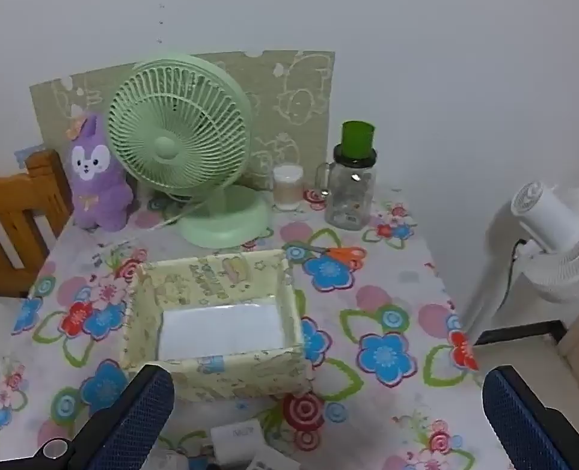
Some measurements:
Query: How far does the camera sit from the point at [37, 392]?
[a] 631 mm [b] 397 mm [c] 250 mm [d] 1003 mm
Result: b
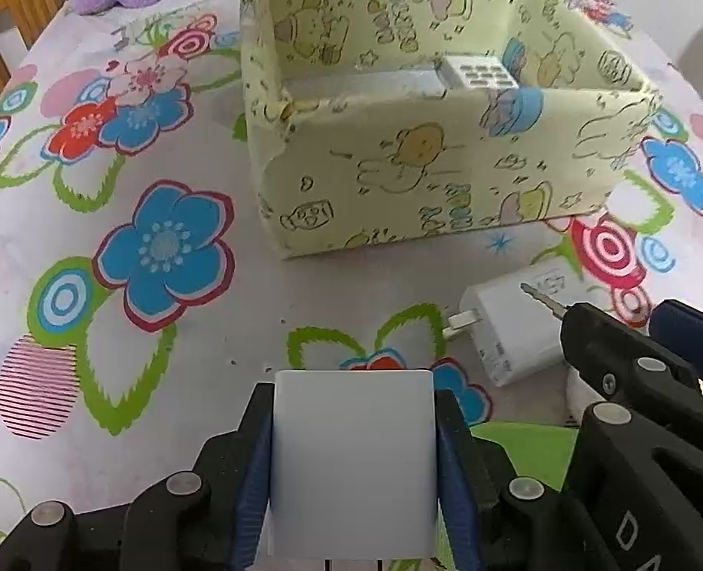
Query: How far does the camera sit from the point at [439, 186]?
[a] 102 mm [b] 202 mm [c] 398 mm
Result: b
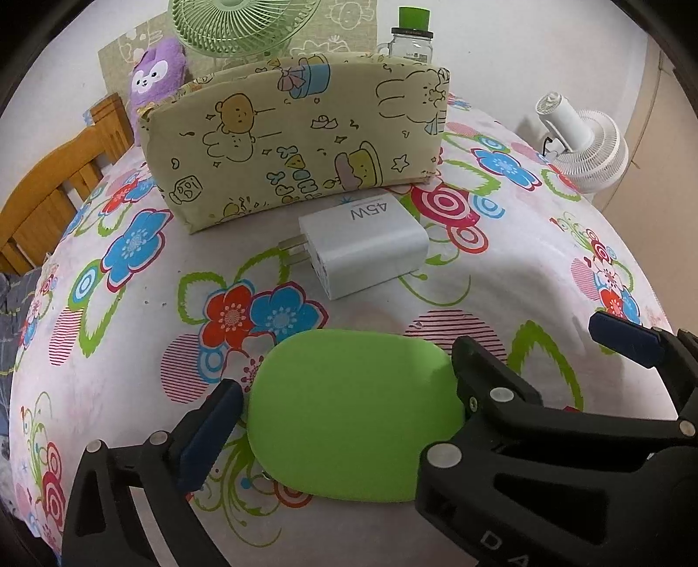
Query: How far does the camera sit from the point at [417, 381]?
[a] 105 mm [b] 210 mm
Result: a
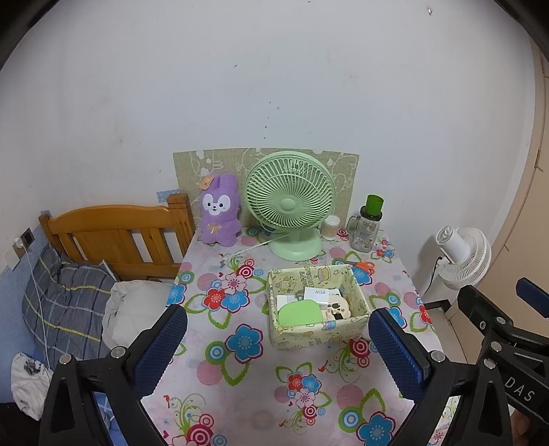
Query: How far does the camera sit from the point at [432, 225]?
[a] 275 mm [b] 469 mm [c] 798 mm [d] 1358 mm
Result: c
